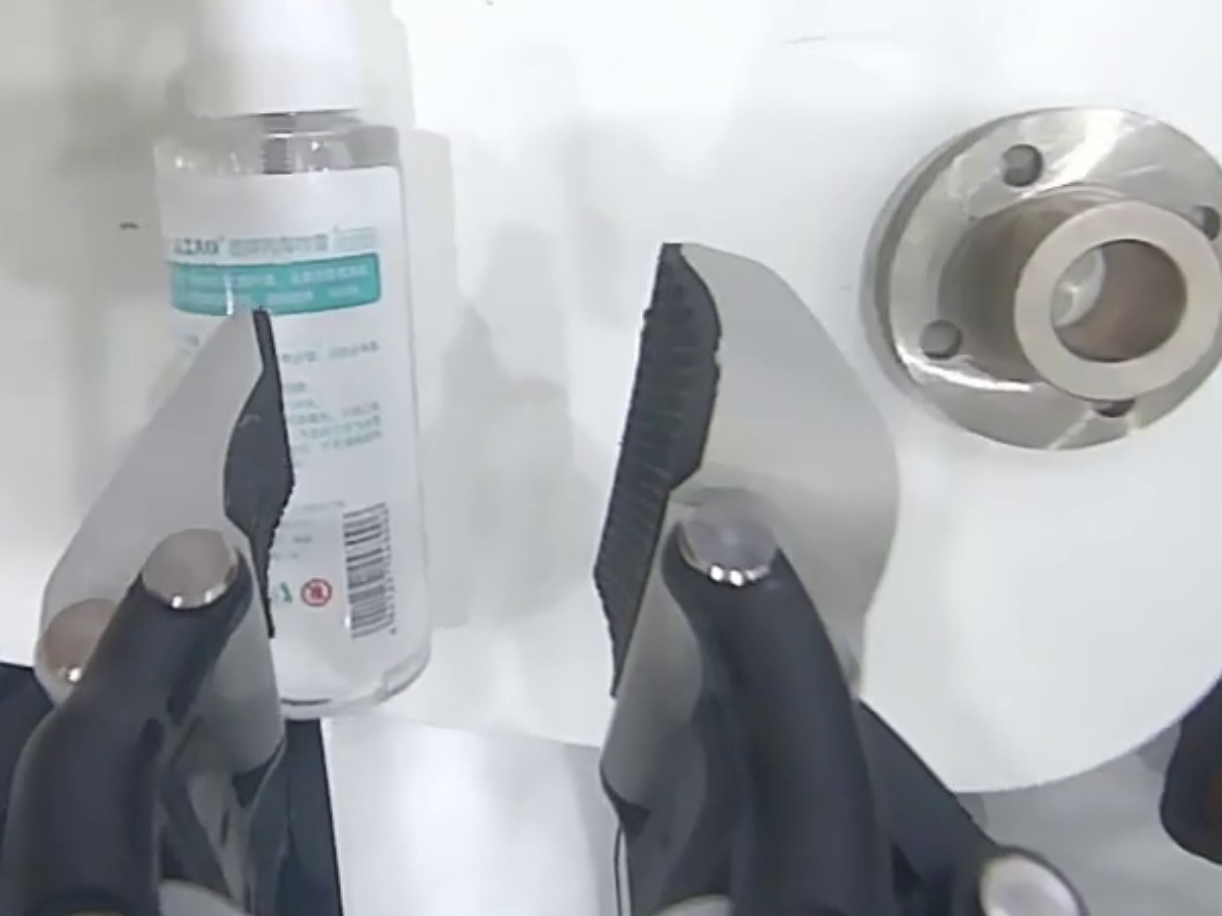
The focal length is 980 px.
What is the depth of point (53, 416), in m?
0.193
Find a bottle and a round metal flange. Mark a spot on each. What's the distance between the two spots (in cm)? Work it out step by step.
Bottle: at (282, 189), depth: about 14.0 cm
Round metal flange: at (1056, 292), depth: about 14.4 cm
Difference in the image plane: about 11.6 cm
Depth difference = 14.4 - 14.0 = 0.4 cm
Distance = sqrt(difference in the image plane^2 + depth difference^2) = sqrt(11.6^2 + 0.4^2) = 11.6 cm
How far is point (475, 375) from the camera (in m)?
0.179
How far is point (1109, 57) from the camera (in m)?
0.152
